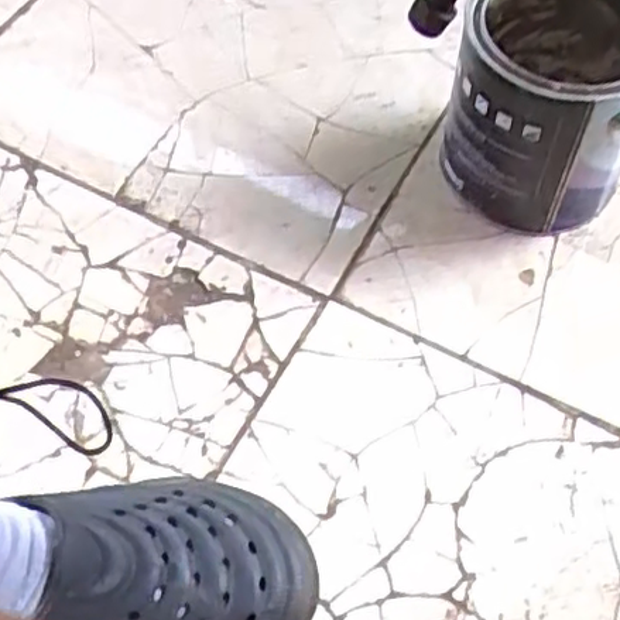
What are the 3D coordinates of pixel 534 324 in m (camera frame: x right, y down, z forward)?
(0.169, 0.011, 0.649)

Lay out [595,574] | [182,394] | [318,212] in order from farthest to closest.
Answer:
[318,212] > [182,394] > [595,574]

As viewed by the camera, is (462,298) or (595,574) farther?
(462,298)

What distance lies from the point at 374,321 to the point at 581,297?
15.9 centimetres

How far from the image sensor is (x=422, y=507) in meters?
0.58

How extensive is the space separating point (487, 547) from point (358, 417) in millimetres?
125

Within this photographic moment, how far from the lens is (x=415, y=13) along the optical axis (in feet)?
1.15

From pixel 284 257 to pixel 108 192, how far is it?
156 mm

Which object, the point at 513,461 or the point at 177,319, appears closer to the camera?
the point at 513,461

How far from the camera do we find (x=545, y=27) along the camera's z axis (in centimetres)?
64.5

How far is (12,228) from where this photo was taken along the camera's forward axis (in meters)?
0.69

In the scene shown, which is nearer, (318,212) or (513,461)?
(513,461)

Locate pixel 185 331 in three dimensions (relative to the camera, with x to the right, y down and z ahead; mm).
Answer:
(-94, 16, 660)

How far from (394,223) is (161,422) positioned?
23.8 cm

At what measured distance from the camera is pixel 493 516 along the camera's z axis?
0.58 m

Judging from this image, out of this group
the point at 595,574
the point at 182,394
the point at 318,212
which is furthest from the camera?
the point at 318,212

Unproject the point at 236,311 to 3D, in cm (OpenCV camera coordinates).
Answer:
(-5.6, 0.1, 66.6)

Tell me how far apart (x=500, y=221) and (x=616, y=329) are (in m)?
0.12

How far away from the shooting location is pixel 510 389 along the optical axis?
624 millimetres

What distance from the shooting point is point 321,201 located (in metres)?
0.70

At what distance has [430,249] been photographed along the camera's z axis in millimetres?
681

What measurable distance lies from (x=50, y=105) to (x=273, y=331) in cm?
30.6

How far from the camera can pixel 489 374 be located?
629 millimetres
